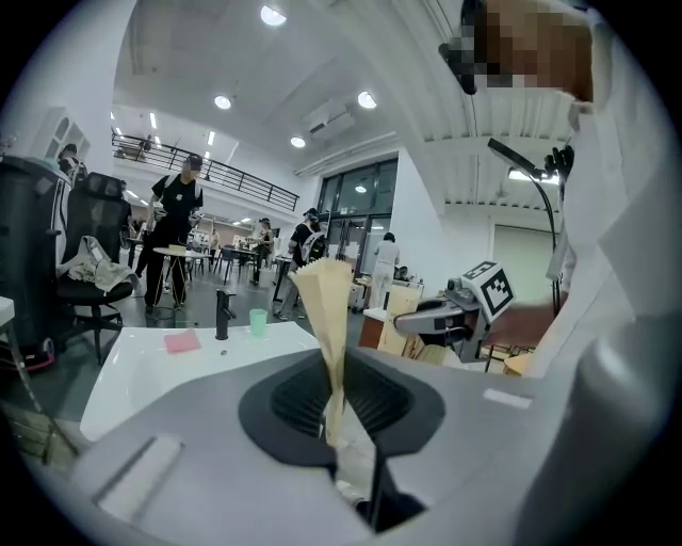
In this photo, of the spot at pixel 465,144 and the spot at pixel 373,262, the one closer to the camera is the spot at pixel 465,144.
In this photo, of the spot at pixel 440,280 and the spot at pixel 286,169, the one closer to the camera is the spot at pixel 440,280.
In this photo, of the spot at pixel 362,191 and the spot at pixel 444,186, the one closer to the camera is the spot at pixel 444,186.
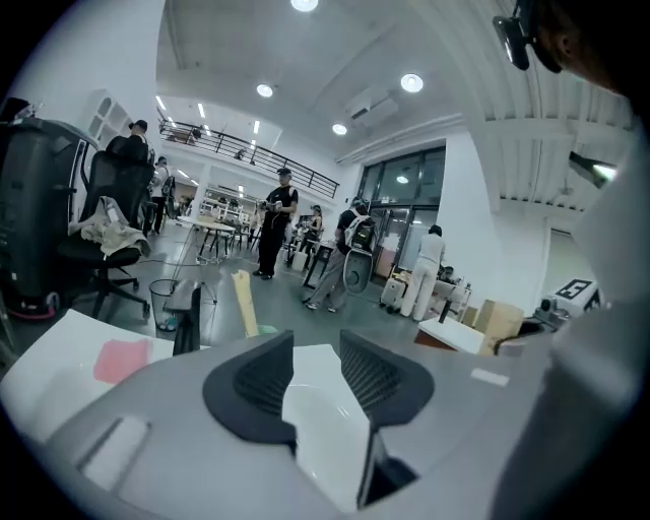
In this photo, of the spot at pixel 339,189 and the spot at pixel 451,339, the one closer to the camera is the spot at pixel 451,339.
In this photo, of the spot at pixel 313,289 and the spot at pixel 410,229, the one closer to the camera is the spot at pixel 313,289.
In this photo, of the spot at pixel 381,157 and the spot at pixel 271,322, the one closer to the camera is the spot at pixel 271,322.
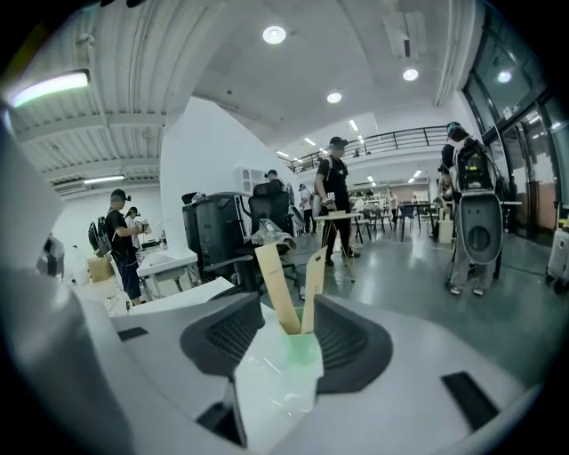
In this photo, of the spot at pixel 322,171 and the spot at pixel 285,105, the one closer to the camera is the spot at pixel 322,171.
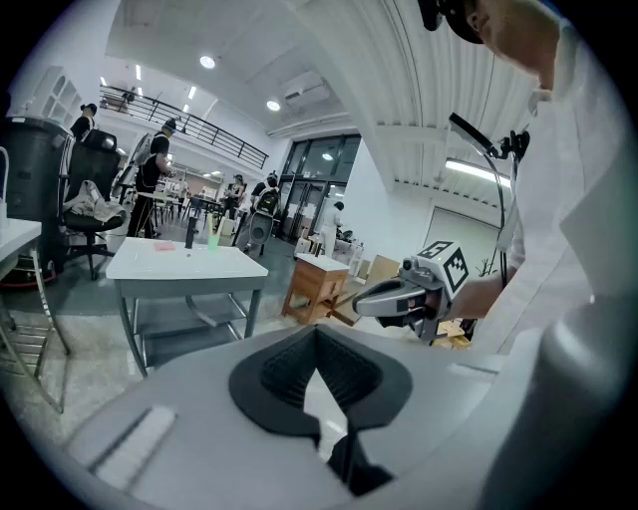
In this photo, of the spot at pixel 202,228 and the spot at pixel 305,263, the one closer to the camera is the spot at pixel 305,263.
